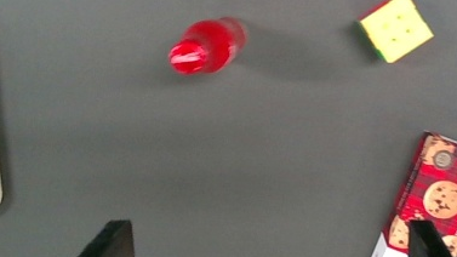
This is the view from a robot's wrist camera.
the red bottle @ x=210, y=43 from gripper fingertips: 284 mm
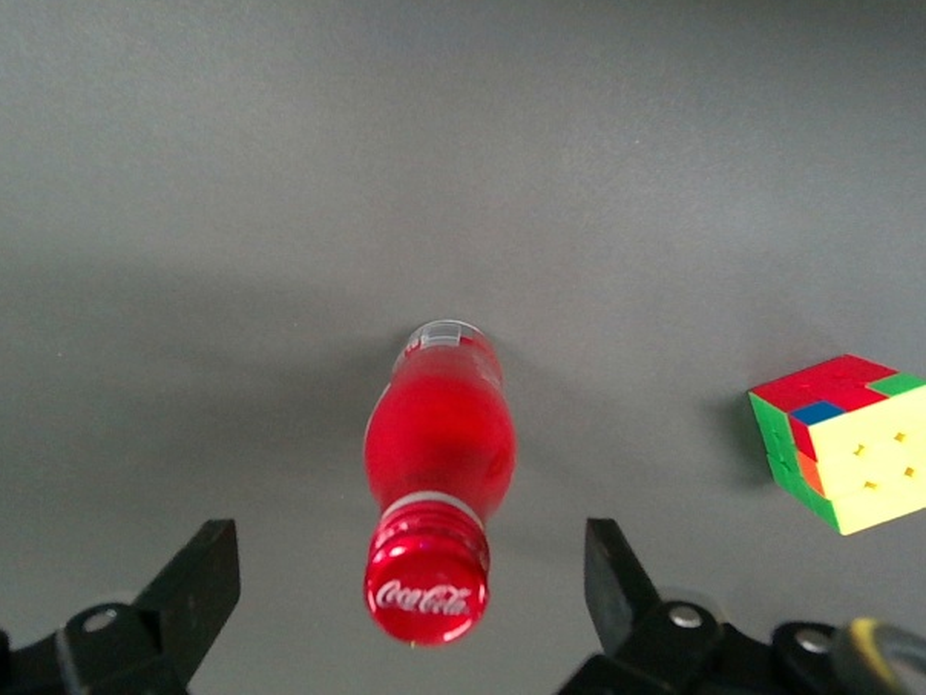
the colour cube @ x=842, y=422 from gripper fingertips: 214 mm
